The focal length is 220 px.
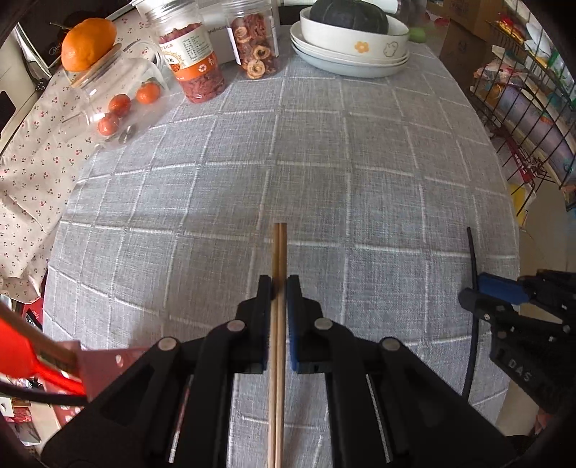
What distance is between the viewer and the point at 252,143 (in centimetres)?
20.2

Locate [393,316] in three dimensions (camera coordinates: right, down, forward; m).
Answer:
(0.084, 0.065, 0.136)

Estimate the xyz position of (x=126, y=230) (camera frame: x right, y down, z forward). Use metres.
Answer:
(-0.153, 0.004, 0.187)

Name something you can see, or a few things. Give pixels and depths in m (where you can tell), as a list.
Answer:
- orange (88, 45)
- dark green pumpkin (349, 16)
- grey linen tablecloth (360, 162): 0.182 m

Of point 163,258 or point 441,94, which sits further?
point 441,94

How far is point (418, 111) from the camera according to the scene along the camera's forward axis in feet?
0.651

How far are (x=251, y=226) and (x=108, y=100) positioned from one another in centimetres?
30.6

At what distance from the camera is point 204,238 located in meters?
0.174

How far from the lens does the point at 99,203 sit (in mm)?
208

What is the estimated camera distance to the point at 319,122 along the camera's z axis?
203 millimetres

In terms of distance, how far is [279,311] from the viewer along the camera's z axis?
0.350ft

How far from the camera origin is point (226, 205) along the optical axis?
0.599 ft

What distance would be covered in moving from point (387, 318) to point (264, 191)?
0.140 m

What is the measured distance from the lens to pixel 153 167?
211mm

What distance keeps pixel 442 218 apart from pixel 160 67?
1.370 ft

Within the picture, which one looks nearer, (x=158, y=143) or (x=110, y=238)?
(x=110, y=238)

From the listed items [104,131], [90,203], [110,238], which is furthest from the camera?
[104,131]

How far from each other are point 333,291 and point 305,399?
84 mm
